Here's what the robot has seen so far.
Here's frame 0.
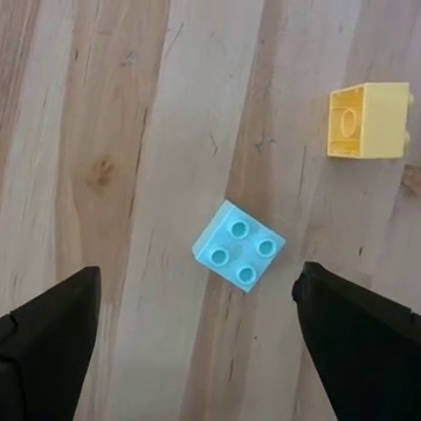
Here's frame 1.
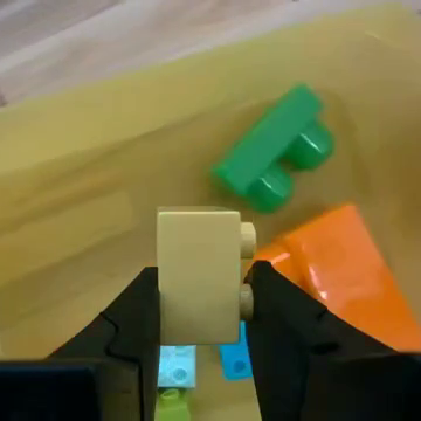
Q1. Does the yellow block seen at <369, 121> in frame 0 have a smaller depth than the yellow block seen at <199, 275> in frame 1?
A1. no

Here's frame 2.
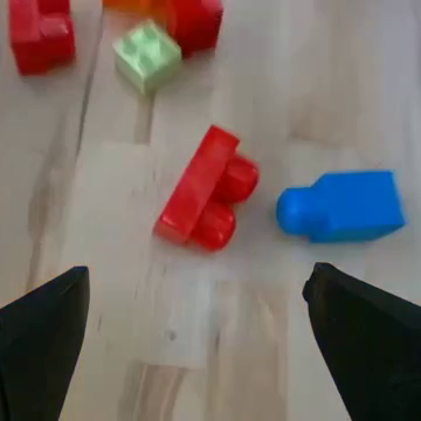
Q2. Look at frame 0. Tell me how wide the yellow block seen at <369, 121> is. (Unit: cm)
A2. 3.5 cm

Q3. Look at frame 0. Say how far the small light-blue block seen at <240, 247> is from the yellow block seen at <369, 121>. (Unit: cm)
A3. 7.7 cm

